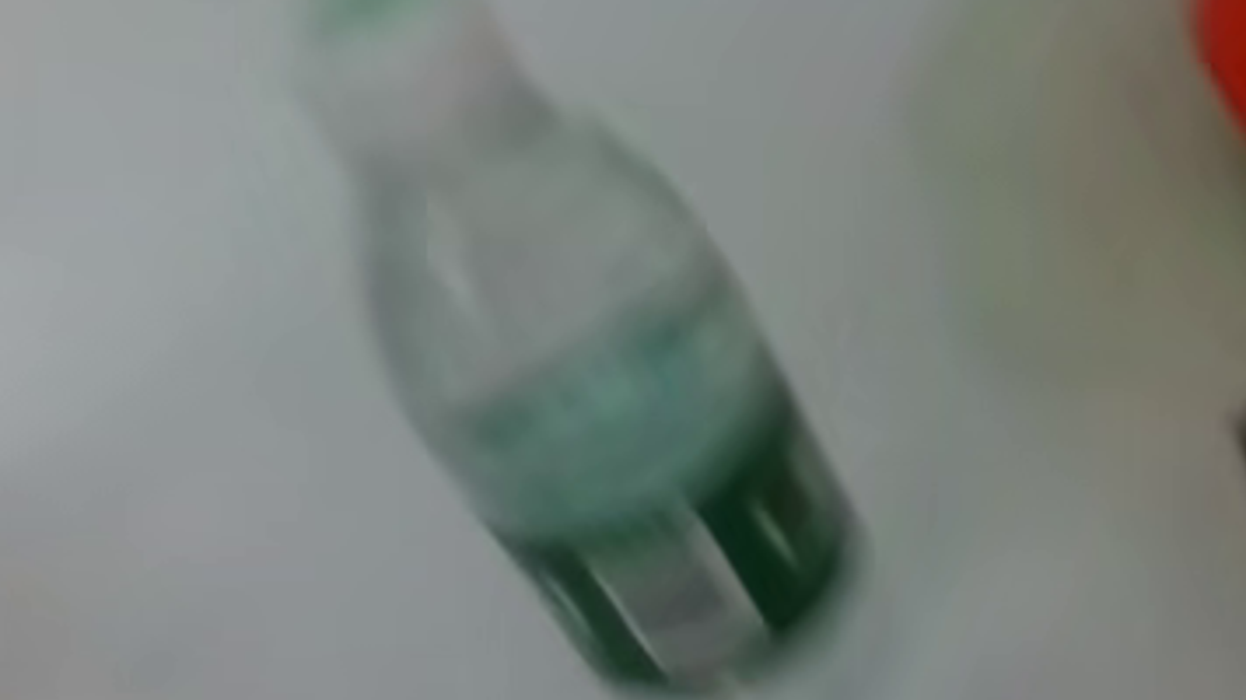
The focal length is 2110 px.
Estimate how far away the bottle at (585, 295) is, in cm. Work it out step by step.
Physical size ≈ 6.0 cm
Edge pixels: (407, 414), (696, 222)
Size in the image = √((696 − 407)² + (414 − 222)²) = 347 px
Distance from the camera = focal length × physical size / size in the image = 2110 × 6.0 / 347 = 36.5 cm
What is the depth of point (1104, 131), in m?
0.512
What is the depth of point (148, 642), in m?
0.503
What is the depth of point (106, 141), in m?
0.711
